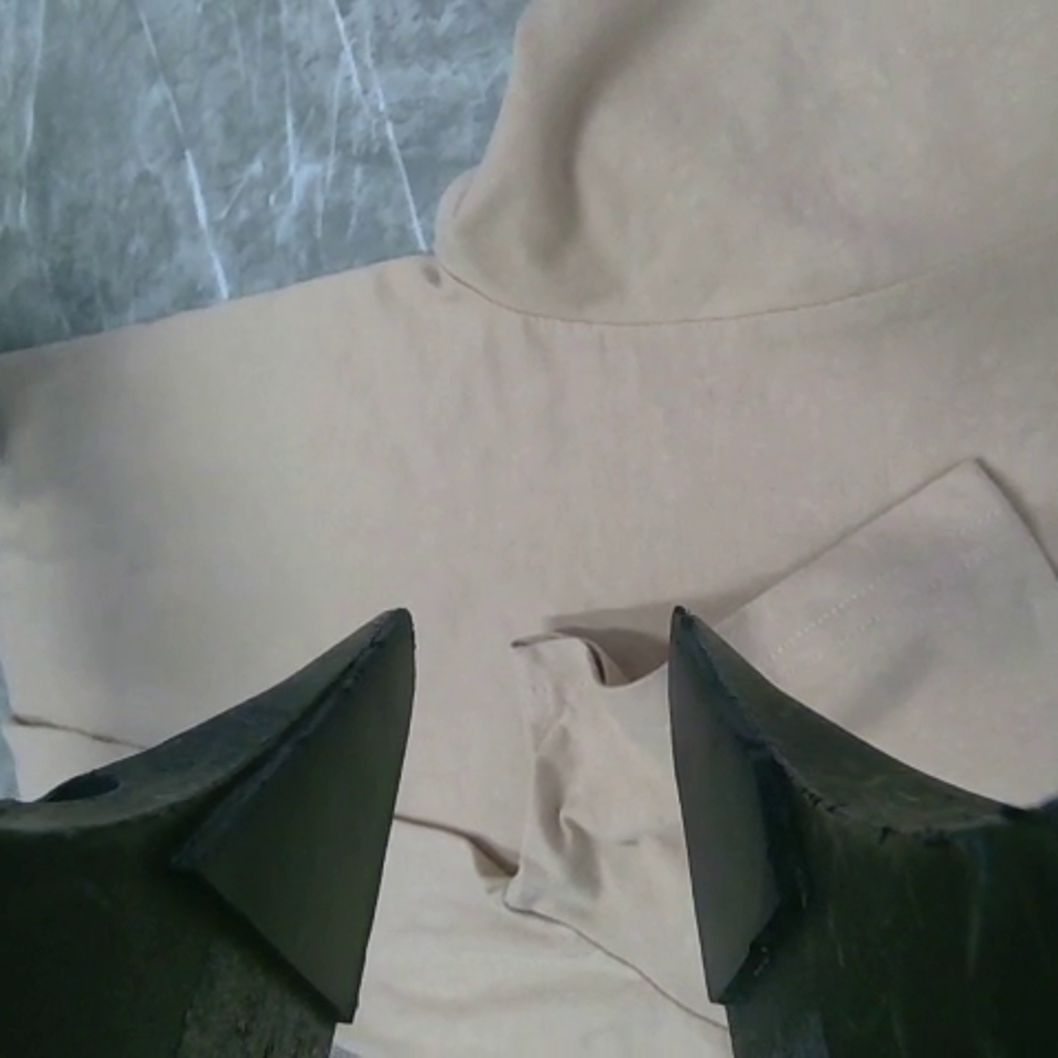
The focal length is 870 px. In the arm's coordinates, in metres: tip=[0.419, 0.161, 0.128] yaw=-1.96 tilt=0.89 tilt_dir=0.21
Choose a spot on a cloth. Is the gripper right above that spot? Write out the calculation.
Cloth: at (779, 263)
Spot straight below the gripper: (784, 531)
Gap right in the picture ≈ -0.005 m
Gap up in the picture ≈ 0.072 m
Picture right, in the arm's axes = (cos(yaw), sin(yaw)) = (cos(-1.96), sin(-1.96)) = (-0.379, -0.925)
Picture up, in the arm's axes = (-sin(yaw), cos(yaw)) = (0.925, -0.379)
Move = gap right · picture right + gap up · picture up = -0.005 · (-0.379, -0.925) + 0.072 · (0.925, -0.379) = (0.068, -0.023) m
New position = tip + move = (0.419, 0.161) + (0.068, -0.023) = (0.487, 0.138) m
Length of the move = √(0.068² + (-0.023)²) = 0.072 m
Lined up (within 0.02 m)? 0.072 ≥ 0.02, so no
